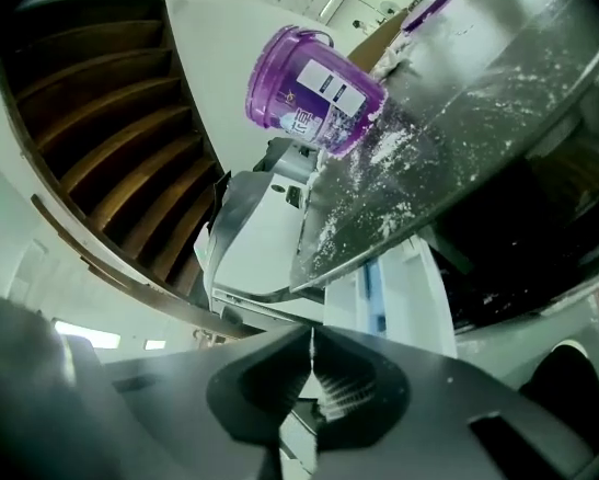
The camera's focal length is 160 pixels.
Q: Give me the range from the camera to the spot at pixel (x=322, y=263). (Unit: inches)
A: About 6.8 inches
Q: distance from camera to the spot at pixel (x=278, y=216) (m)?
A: About 0.498 meters
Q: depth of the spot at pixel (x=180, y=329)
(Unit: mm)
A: About 3291 millimeters
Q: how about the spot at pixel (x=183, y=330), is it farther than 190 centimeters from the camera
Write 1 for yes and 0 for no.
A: 1
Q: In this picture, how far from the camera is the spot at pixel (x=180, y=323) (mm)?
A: About 3346 millimeters
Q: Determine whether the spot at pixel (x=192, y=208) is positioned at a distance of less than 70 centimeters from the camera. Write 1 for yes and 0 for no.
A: 0
